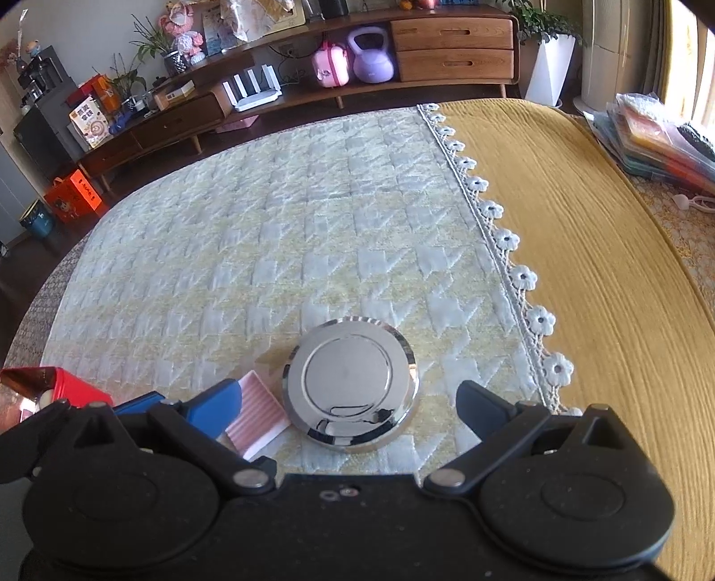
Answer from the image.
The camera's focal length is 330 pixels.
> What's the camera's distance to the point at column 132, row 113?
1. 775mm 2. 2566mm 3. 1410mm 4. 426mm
3. 1410mm
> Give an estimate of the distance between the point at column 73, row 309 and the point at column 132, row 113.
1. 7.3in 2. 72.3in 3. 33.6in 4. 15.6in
2. 72.3in
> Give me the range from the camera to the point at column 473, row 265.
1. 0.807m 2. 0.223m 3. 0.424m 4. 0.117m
2. 0.223m
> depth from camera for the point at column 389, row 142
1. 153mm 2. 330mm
2. 330mm
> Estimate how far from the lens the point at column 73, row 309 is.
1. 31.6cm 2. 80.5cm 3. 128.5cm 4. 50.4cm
1. 31.6cm
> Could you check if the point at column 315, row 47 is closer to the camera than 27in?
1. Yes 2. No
2. No
